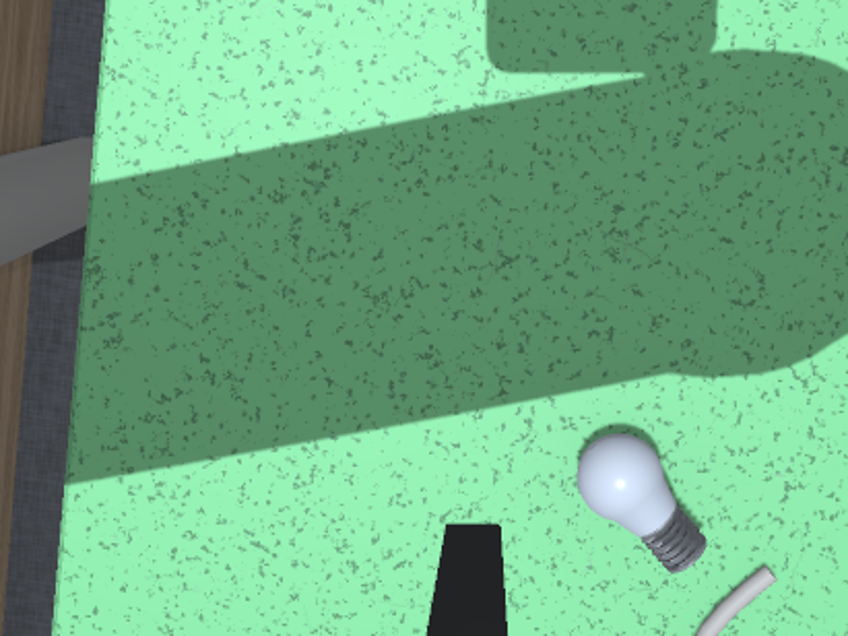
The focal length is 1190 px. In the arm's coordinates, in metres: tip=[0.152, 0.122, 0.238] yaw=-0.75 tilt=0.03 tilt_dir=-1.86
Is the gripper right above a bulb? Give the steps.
Bulb: at (638, 498)
Going straight down, the gripper lands at: (555, 239)
Error right in the picture ~ 0.025 m
Error up in the picture ~ -0.077 m
Picture right, in the arm's axes = (cos(yaw), sin(yaw)) = (cos(-0.75), sin(-0.75)) = (0.732, -0.682)
Picture up, in the arm's axes = (-sin(yaw), cos(yaw)) = (0.682, 0.732)
Move = error right * picture right + error up * picture up = 0.025 * (0.732, -0.682) + (-0.077) * (0.682, 0.732) = (-0.034, -0.073) m
New position = tip + move = (0.152, 0.122) + (-0.034, -0.073) = (0.118, 0.049) m
Length of the move = sqrt((-0.034)**2 + (-0.073)**2) = 0.081 m
Lined up (within 0.02 m)? 0.081 >= 0.02, so no
